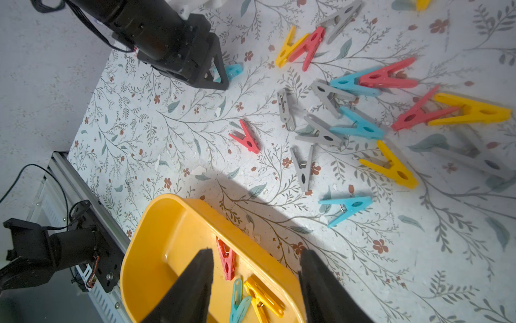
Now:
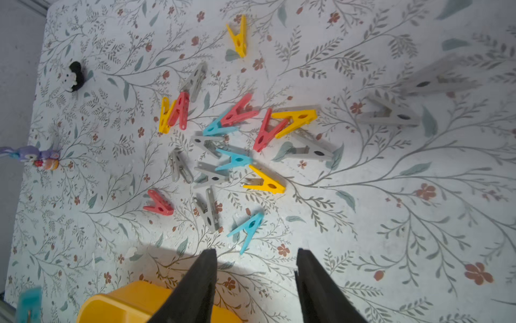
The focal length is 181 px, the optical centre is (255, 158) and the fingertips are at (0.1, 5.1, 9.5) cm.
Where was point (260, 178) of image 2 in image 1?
[385, 161]
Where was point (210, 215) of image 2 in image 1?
[306, 173]
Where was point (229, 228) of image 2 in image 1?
[320, 195]
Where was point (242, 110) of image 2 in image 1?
[391, 75]
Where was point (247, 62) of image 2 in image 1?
[423, 19]
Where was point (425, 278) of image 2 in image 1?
out of view
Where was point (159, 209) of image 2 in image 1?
[247, 142]
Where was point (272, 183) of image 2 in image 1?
[403, 171]
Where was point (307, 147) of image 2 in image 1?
[476, 150]
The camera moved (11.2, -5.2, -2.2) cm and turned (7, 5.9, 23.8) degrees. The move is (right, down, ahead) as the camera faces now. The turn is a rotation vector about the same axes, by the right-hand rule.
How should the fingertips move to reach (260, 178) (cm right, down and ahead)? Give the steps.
Same point in image 1: (385, 161)
Lens distortion: small
Without the rotation = (385, 161) rotated by (-7, -5.9, -23.8) degrees = (354, 136)
Disparity in x = 354 − 260 = 94 px
Pixels from centre = 354 − 255 = 99 px
Depth = (focal length × move right − pixels from centre × move ahead) ÷ disparity = (181 × 11.2 − 99 × (-2.2)) ÷ 94 = (2027.2 − (-217.8)) ÷ 94 = 2245 ÷ 94 = 23.9 cm
Right of the camera = (x − centre x) × depth ÷ focal length = (260 − 255) × 23.9 ÷ 181 = 0.7 cm
Down from the camera = (y − centre y) × depth ÷ focal length = (178 − 158) × 23.9 ÷ 181 = 2.6 cm
From the fingertips = (right, down, depth) − fingertips = (0.7, 2.6, 23.9) − (0.1, 5.1, 9.5) = (0.6, -2.5, 14.4) cm
Would the fingertips close on that exact spot? no
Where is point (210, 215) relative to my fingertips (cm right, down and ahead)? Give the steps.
Same point in image 1: (306, 173)
Lens distortion: small
Without the rotation = (306, 173) rotated by (-7, -5.9, -23.8) degrees = (293, 176)
Disparity in x = 293 − 210 = 83 px
Pixels from centre = 293 − 255 = 38 px
Depth = (focal length × move right − pixels from centre × move ahead) ÷ disparity = (181 × 11.2 − 38 × (-2.2)) ÷ 83 = (2027.2 − (-83.6)) ÷ 83 = 2110.8 ÷ 83 = 25.4 cm
Right of the camera ≈ -6.4 cm
Down from the camera ≈ 7.4 cm
From the fingertips = (right, down, depth) − fingertips = (-6.4, 7.4, 25.4) − (0.1, 5.1, 9.5) = (-6.5, 2.3, 15.9) cm
Would the fingertips close on that exact spot? no
